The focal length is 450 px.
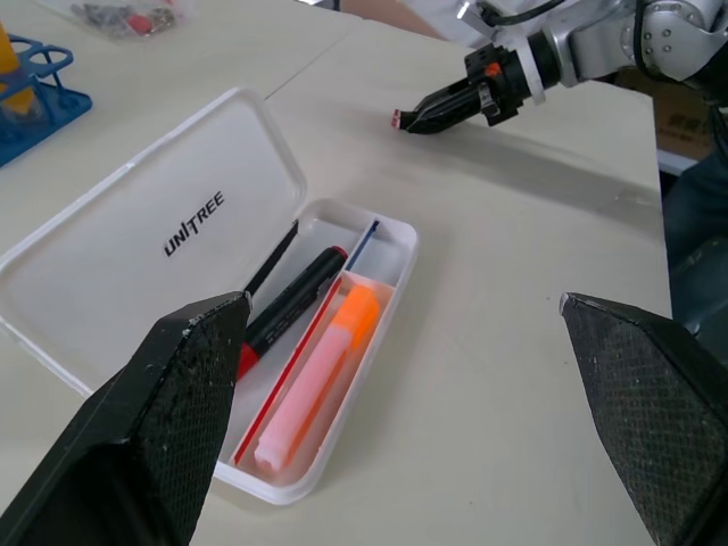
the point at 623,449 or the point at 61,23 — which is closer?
the point at 623,449

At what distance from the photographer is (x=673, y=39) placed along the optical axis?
0.316 m

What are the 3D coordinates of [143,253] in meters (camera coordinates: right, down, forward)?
(-0.109, -0.011, 0.223)

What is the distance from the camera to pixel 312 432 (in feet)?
0.743

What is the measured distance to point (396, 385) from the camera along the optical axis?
0.256 m

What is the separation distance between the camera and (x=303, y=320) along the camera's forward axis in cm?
27.4

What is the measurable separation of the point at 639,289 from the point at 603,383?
0.963ft

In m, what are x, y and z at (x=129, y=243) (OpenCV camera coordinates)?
(-0.113, -0.015, 0.215)

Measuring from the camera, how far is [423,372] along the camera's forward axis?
0.263 m

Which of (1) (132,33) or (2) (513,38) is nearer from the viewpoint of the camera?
(2) (513,38)

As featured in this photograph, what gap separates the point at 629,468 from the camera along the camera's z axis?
77mm

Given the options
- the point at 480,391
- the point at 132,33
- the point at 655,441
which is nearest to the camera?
the point at 655,441

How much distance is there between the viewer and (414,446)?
0.234 m

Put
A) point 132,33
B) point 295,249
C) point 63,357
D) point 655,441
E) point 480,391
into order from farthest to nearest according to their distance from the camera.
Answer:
1. point 132,33
2. point 295,249
3. point 480,391
4. point 63,357
5. point 655,441

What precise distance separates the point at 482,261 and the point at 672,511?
27.1cm

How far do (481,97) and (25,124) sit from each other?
1.239ft

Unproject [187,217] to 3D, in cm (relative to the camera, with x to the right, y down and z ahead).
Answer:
(-9.6, -3.1, 24.5)

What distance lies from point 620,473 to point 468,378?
7.33 inches

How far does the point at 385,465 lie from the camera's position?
0.738 feet

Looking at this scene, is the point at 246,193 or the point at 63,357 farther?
the point at 246,193

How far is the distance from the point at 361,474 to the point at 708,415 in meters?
0.185

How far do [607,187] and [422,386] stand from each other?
29.1 cm

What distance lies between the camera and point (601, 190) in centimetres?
41.2
